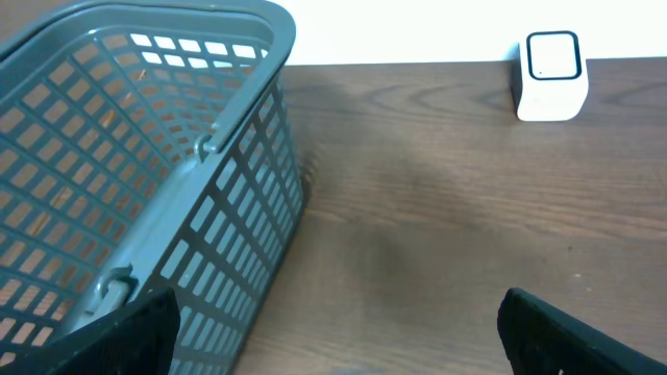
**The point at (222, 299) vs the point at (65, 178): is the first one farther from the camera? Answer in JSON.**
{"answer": false}

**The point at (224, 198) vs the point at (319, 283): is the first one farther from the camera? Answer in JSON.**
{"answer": false}

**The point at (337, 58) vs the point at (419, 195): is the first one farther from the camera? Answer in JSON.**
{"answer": true}

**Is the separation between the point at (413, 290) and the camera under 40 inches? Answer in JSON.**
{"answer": true}

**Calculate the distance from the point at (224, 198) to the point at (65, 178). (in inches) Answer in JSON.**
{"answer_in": 10.5}

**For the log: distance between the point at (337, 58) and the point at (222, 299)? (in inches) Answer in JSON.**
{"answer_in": 20.5}

